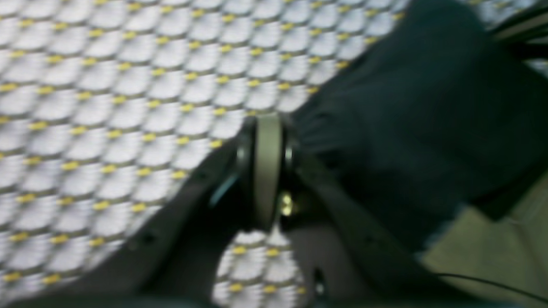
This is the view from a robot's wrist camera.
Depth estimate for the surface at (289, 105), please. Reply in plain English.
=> The z-distance from the camera to the surface at (289, 105) is 240 mm.
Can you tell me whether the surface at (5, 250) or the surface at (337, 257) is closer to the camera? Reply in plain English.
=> The surface at (5, 250) and the surface at (337, 257) differ in depth, and the closer of them is the surface at (337, 257).
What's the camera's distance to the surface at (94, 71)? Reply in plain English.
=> From the viewpoint of this photo, the surface at (94, 71) is 222 mm away.
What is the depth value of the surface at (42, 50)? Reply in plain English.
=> The surface at (42, 50) lies at roughly 218 mm from the camera.
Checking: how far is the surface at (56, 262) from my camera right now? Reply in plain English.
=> The surface at (56, 262) has a depth from the camera of 199 mm.
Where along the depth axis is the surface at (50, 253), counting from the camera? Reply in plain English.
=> The camera is separated from the surface at (50, 253) by 199 mm.
